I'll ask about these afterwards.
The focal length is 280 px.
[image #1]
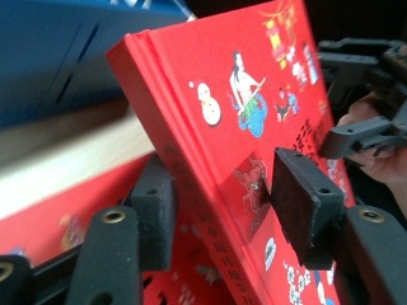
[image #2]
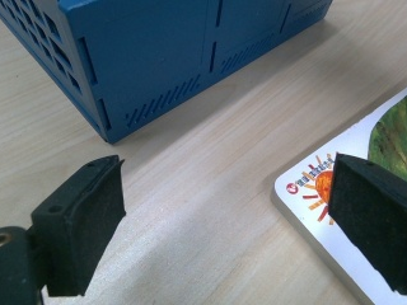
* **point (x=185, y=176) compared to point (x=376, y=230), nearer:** Point (x=376, y=230).
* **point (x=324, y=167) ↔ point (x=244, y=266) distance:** 78 millimetres.
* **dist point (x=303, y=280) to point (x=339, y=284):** 19 millimetres.
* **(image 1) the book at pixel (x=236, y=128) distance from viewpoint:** 98 millimetres.
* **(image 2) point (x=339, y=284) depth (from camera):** 144 millimetres.
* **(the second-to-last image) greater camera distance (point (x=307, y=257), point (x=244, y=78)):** Point (x=244, y=78).
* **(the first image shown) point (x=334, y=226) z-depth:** 70 millimetres.
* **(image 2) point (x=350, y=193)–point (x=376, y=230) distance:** 14 millimetres.
